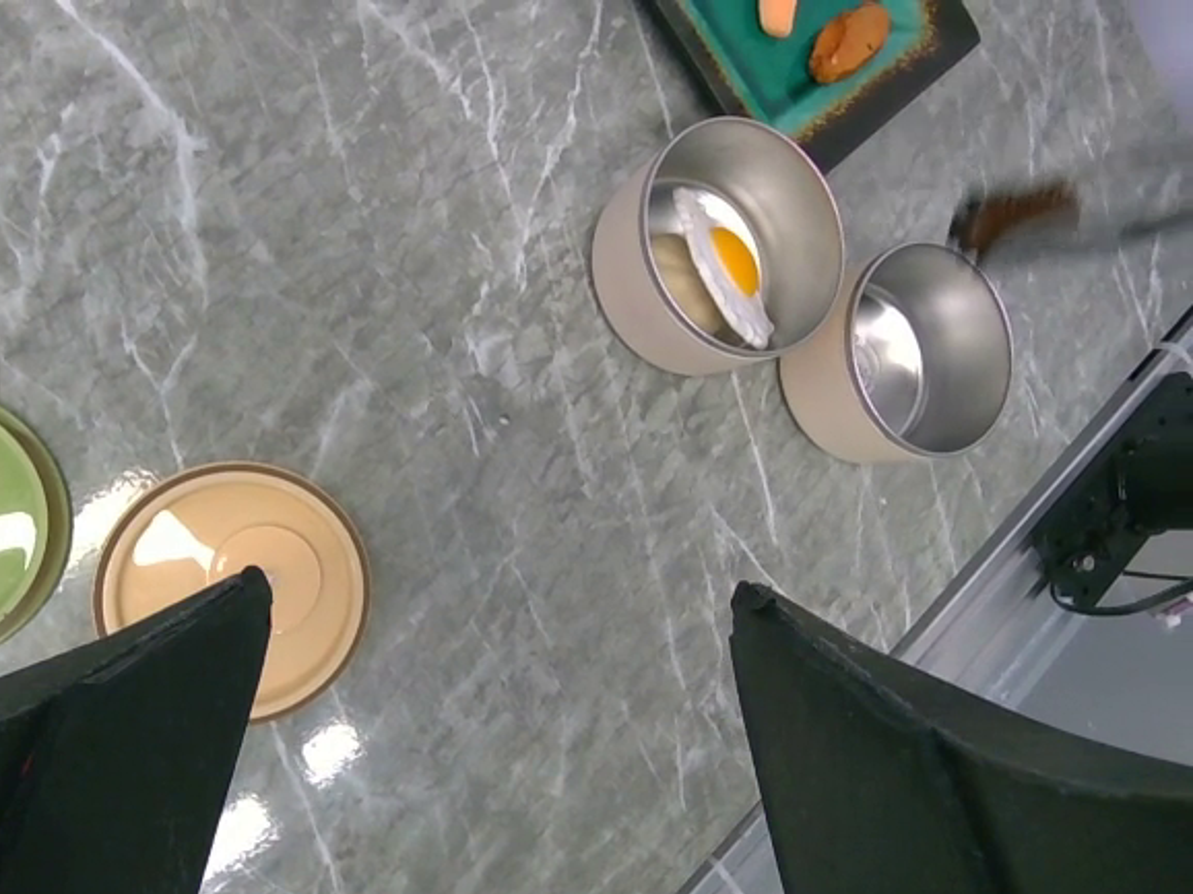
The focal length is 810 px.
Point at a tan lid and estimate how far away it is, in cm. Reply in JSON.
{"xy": [213, 521], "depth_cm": 34.4}
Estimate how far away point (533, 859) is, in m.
0.400
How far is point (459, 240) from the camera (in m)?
0.398
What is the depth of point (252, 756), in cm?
35.4
